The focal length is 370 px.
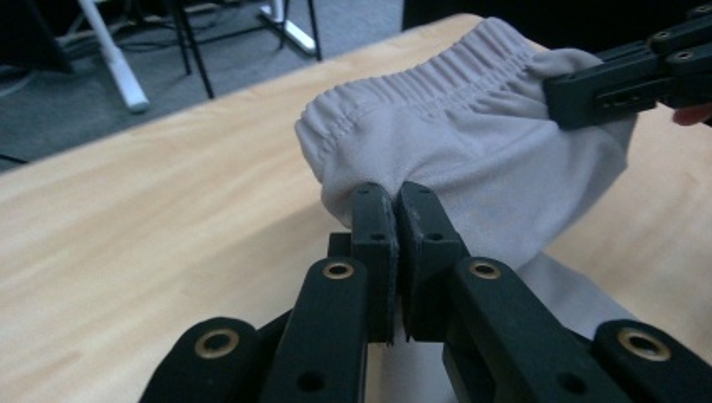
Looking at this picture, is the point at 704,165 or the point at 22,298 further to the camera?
the point at 704,165

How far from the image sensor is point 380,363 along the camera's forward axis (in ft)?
0.71

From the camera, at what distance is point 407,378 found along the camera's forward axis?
0.21 m

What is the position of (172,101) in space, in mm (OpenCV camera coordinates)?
(-700, -382, 1379)

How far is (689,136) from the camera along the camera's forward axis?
0.36 meters

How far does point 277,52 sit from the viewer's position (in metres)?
1.64

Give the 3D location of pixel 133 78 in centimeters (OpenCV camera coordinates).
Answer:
(-87.9, -48.9, 142.9)

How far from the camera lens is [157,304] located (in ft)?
0.78

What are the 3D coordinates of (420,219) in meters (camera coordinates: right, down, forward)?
(0.014, 0.004, 0.081)

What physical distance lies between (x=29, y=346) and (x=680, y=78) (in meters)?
0.36

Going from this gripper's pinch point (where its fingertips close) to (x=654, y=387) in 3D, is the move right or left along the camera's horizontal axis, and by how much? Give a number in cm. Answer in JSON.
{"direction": "right", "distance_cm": 3.1}

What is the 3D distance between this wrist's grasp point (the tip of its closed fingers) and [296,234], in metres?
0.17

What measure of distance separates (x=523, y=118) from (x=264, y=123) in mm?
269

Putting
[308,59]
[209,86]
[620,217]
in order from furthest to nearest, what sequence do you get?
1. [308,59]
2. [209,86]
3. [620,217]

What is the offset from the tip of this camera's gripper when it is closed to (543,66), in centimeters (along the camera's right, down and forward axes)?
(7.2, -6.6, 4.4)

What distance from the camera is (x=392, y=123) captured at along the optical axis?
0.11m

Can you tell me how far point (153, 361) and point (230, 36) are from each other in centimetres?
179.5

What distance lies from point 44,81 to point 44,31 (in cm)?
40.4

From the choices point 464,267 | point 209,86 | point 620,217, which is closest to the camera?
point 464,267

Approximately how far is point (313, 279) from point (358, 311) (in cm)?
1.2

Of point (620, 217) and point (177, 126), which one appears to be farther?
point (177, 126)

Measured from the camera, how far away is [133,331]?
0.741ft

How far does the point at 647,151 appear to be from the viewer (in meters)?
0.35

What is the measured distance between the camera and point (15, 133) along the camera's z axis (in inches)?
49.66

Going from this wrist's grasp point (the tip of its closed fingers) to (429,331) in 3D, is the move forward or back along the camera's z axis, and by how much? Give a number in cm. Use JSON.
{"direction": "back", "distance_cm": 3.6}

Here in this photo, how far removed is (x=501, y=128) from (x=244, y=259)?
0.20 m

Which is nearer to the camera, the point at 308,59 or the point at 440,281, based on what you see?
the point at 440,281
